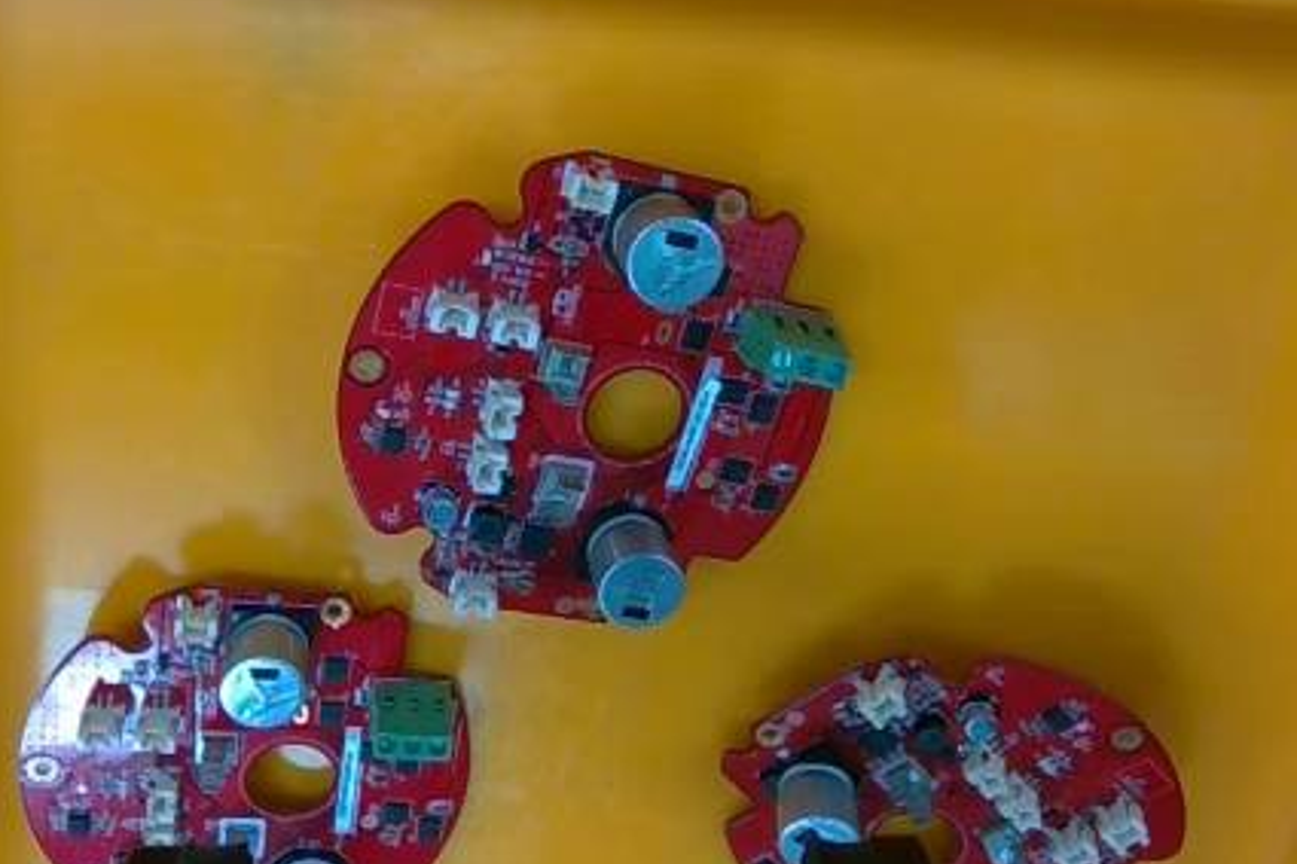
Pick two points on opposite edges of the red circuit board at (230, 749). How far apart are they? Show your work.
True span ≈ 9.1 cm
Edge pixels: (24, 723), (466, 779)
Span in pixels = √((466 − 24)² + (779 − 723)²) = 446 px
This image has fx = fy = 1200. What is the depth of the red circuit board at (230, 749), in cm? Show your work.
Depth = focal length × true span / span in pixels = 1200 × 9.1 / 446 = 24.5 cm
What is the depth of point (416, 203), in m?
0.218
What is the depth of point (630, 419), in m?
0.226
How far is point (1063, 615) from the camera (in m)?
0.243
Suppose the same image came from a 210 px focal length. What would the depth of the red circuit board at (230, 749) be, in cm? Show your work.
Depth = focal length × true span / span in pixels = 210 × 9.1 / 446 = 4.3 cm
